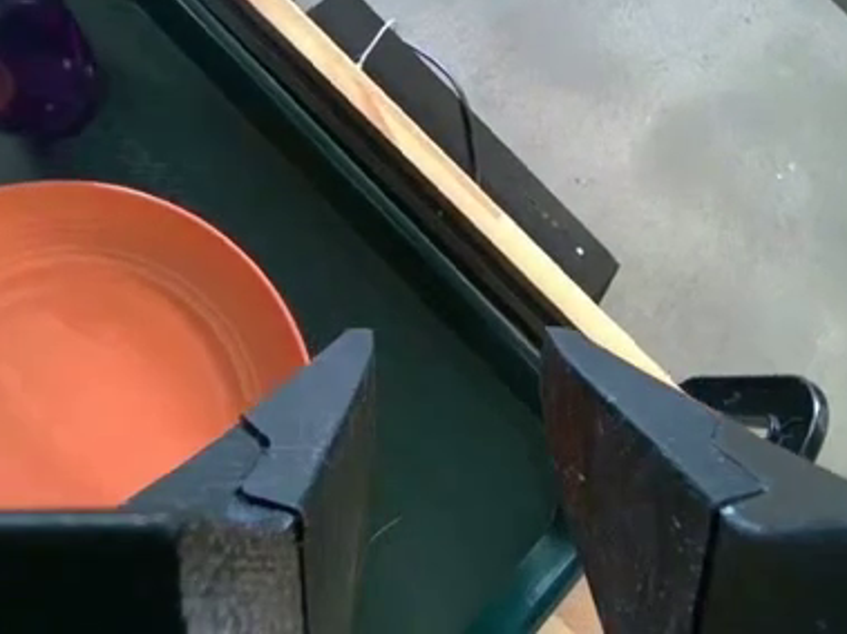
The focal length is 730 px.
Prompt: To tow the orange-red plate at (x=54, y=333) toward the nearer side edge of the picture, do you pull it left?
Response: yes

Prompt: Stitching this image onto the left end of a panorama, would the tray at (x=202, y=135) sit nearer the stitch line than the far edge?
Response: no

